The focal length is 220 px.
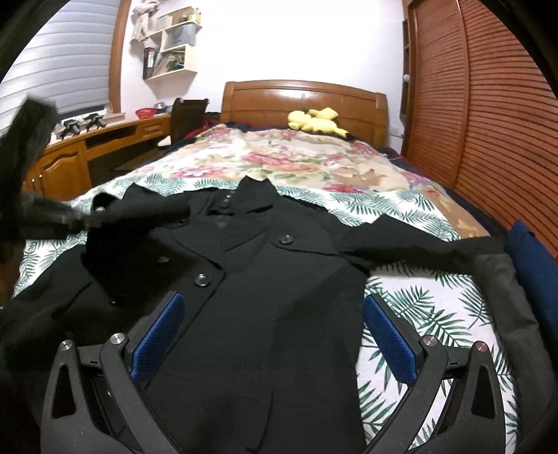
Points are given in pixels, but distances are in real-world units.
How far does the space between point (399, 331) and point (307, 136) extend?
156.6cm

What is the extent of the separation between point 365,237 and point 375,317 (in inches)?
9.68

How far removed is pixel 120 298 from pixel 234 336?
0.16m

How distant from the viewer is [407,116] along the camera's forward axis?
1186 millimetres

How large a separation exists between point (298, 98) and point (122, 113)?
1633 mm

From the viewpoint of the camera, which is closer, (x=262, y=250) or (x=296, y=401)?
(x=296, y=401)

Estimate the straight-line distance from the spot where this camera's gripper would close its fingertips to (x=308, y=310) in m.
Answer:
0.13

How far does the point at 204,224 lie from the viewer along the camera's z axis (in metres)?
0.41

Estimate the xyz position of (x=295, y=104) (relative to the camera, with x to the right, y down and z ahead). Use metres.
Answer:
(0.191, -1.089, 1.599)

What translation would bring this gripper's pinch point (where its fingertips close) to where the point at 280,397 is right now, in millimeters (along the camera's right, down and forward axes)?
(6, 103, 13)

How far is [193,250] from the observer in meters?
0.34

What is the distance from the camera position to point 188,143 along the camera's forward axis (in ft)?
4.25

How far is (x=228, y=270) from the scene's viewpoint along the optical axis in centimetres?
30.4

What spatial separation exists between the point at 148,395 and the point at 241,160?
0.95 m

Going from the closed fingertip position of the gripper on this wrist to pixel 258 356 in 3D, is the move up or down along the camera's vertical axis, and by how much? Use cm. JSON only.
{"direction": "down", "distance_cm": 8.3}

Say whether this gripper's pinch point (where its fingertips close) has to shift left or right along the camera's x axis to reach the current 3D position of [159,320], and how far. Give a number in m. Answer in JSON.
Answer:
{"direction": "left", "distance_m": 0.052}

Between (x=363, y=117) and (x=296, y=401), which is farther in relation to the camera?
(x=363, y=117)

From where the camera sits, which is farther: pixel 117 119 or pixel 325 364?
pixel 117 119

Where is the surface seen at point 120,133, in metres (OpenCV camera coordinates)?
(-1.140, -0.730, 1.178)

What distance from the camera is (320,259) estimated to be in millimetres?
319

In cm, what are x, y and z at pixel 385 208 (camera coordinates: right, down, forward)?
(29.5, -6.2, 50.8)

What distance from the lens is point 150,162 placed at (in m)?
0.97

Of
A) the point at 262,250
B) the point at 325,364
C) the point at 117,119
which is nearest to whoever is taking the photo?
the point at 325,364

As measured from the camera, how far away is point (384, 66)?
51.59 inches

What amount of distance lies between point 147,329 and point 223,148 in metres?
1.25

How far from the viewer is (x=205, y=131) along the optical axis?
4.696 feet

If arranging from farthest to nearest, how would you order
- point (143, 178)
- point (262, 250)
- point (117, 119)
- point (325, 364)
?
1. point (117, 119)
2. point (143, 178)
3. point (262, 250)
4. point (325, 364)
